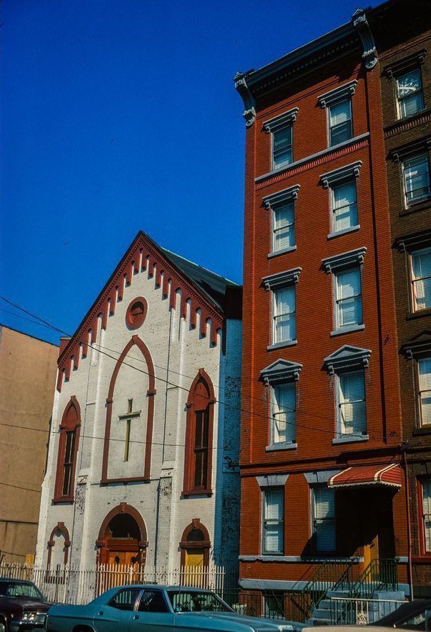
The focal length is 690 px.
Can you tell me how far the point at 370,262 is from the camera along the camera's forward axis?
79.3 feet

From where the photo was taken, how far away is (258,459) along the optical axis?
83.5 ft

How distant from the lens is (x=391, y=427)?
71.4 feet

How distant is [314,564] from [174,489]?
7737 millimetres

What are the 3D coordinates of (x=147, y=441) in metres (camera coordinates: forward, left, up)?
(30.21, 2.97, -5.47)

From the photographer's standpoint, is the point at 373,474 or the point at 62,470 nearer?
the point at 373,474

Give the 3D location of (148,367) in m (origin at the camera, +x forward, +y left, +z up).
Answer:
(31.49, 3.03, -2.33)

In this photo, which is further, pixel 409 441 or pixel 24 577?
pixel 24 577

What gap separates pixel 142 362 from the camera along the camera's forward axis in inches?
1258

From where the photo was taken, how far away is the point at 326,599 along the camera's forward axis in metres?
20.3

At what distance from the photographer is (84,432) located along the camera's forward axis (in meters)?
33.4

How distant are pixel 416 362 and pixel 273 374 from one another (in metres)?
5.68

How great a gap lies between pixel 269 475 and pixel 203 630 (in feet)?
43.0

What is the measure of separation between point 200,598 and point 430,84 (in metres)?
19.1

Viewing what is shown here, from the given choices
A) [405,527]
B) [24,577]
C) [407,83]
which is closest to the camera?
[405,527]

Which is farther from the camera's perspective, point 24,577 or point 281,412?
point 24,577

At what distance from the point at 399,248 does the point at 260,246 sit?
649 cm

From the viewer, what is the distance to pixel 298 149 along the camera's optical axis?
28115 mm

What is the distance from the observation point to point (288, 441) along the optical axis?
24.8 meters

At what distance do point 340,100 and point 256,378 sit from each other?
37.4 ft

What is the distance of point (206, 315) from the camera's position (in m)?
29.9

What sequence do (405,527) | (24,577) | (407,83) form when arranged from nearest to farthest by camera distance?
(405,527) < (407,83) < (24,577)

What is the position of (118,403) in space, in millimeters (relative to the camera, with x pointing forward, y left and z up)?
(32338, 4515, -4044)
